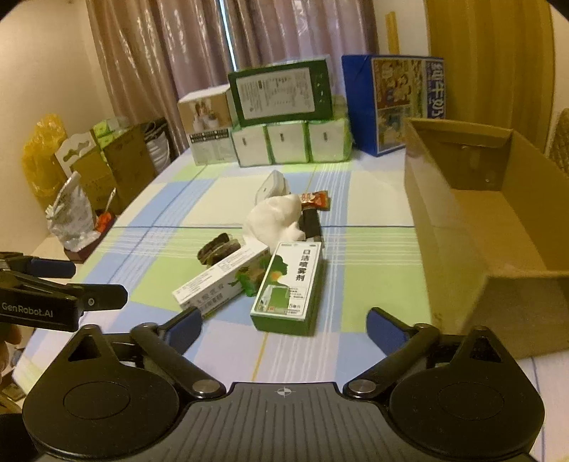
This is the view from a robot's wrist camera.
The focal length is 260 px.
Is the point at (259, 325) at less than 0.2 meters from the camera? nope
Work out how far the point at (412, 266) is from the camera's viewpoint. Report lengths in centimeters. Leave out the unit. 30.8
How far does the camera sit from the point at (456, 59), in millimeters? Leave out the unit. 483
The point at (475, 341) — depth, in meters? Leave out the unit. 0.067
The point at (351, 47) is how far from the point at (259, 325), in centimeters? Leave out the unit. 150.8
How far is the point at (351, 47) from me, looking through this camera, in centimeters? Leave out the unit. 113.3
